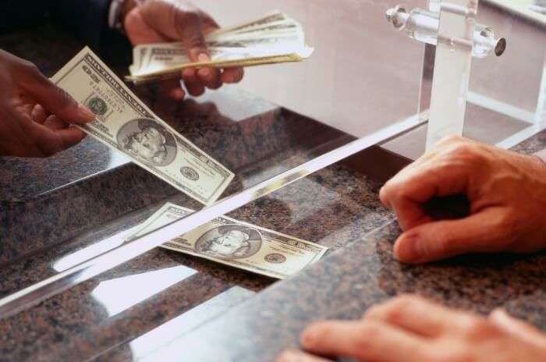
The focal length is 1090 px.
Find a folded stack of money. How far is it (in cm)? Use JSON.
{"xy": [226, 49], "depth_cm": 91.7}
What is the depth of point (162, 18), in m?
0.963
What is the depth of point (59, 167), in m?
0.766
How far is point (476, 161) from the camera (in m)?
0.597
